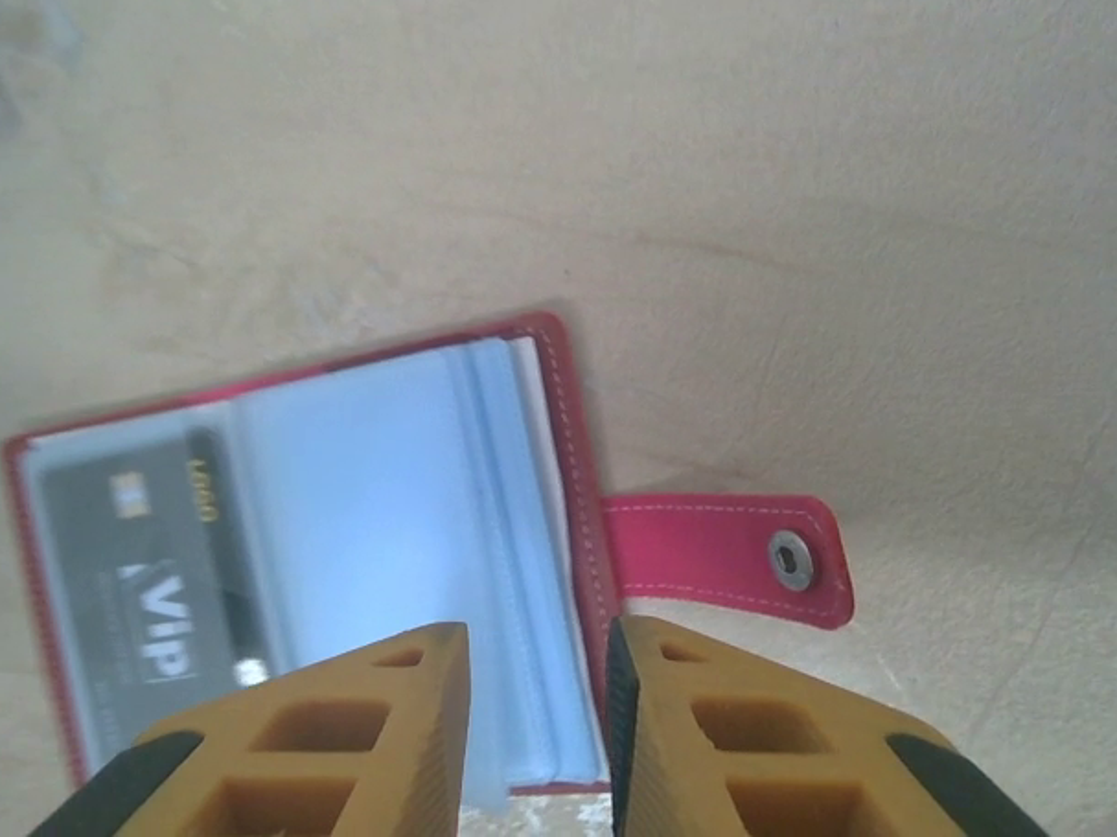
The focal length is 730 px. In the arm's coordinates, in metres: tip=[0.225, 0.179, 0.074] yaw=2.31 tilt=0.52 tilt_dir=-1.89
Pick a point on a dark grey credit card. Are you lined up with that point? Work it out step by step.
Dark grey credit card: at (148, 552)
Going straight down, the gripper lands at: (623, 547)
Offset right in the picture ≈ -0.121 m
Offset up in the picture ≈ -0.009 m
Picture right, in the arm's axes = (cos(yaw), sin(yaw)) = (cos(2.31), sin(2.31)) = (-0.674, 0.739)
Picture up, in the arm's axes = (-sin(yaw), cos(yaw)) = (-0.739, -0.674)
Move = offset right · picture right + offset up · picture up = -0.121 · (-0.674, 0.739) + (-0.009) · (-0.739, -0.674) = (0.088, -0.083) m
New position = tip + move = (0.225, 0.179) + (0.088, -0.083) = (0.313, 0.096) m
Length of the move = √(0.088² + (-0.083)²) = 0.121 m
Lined up (within 0.02 m)? 0.121 ≥ 0.02, so no
